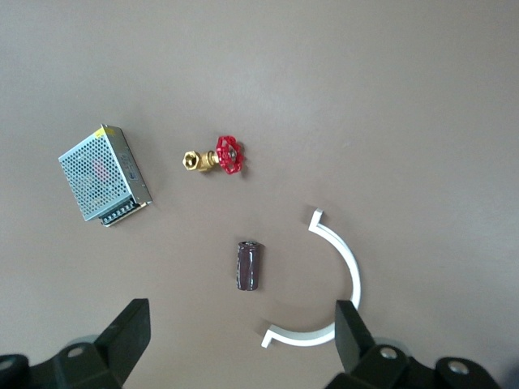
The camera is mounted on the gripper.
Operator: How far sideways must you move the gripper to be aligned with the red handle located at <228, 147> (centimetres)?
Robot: 3.3 cm to the left.
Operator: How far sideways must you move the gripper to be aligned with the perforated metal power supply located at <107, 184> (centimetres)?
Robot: 21.8 cm to the left.
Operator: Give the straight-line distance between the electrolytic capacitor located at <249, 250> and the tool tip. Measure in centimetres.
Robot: About 25.3 cm.
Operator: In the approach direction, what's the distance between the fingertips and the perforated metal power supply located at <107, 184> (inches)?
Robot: About 11.9 in.
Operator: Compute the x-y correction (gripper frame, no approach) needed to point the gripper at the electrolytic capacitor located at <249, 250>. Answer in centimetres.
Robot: 0.7 cm to the left and 3.0 cm down.
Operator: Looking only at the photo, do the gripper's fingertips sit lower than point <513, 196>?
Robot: Yes.
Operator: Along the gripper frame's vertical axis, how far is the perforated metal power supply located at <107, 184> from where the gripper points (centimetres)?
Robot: 5.6 cm up.
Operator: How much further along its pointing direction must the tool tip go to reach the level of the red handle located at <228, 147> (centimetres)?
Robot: About 24.7 cm.
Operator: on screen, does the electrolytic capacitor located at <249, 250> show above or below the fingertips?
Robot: Above.
